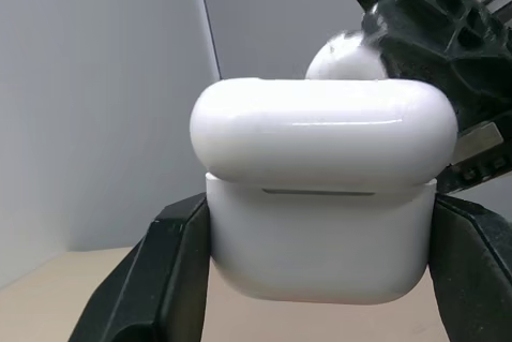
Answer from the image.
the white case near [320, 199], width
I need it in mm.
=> 48 mm
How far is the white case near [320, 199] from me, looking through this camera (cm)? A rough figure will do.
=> 9 cm
